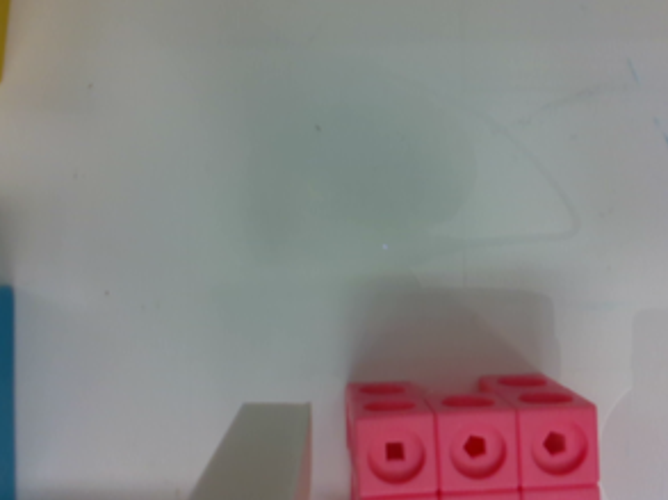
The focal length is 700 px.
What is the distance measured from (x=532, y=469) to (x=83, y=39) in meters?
0.168

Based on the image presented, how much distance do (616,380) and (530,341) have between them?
0.093ft

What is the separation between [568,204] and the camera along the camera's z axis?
0.208 meters

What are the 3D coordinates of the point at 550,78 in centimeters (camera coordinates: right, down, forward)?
(6.4, -5.1, 20.7)

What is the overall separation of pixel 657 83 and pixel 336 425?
14.0 cm

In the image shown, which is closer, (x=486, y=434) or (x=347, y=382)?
(x=486, y=434)

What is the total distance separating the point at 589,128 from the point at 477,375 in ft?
0.264

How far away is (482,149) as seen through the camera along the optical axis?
207 mm

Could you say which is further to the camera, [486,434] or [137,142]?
[137,142]

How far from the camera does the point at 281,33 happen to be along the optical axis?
205mm

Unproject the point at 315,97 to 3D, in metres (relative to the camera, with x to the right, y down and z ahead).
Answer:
(-0.005, -0.045, 0.205)

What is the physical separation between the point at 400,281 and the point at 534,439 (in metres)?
0.059

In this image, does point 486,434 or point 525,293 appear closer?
point 486,434

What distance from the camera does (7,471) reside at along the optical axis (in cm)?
19.7

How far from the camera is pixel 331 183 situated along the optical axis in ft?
0.675

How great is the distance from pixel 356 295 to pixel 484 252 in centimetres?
4.0

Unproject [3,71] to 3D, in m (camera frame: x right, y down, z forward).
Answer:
(-0.094, -0.051, 0.202)

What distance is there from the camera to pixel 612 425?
0.209 meters

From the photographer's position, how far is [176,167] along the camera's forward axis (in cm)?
20.4

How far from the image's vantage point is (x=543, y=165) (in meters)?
0.208

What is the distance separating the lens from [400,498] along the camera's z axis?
0.169 metres
